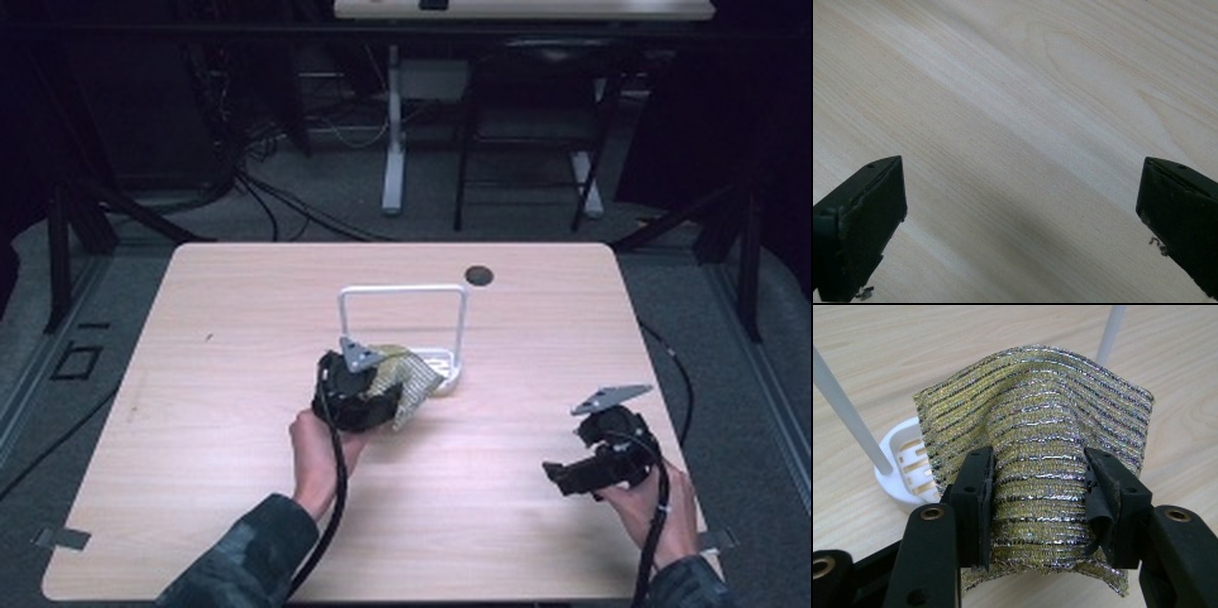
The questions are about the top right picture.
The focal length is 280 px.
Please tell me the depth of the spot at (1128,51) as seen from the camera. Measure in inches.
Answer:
Roughly 7.2 in from the viewpoint.
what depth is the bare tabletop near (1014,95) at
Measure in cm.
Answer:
Depth: 16.8 cm.
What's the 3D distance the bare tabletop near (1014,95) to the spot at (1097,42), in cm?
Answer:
Roughly 6.7 cm.
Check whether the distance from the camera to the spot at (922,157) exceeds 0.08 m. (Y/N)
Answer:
Y
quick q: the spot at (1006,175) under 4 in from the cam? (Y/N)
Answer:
N
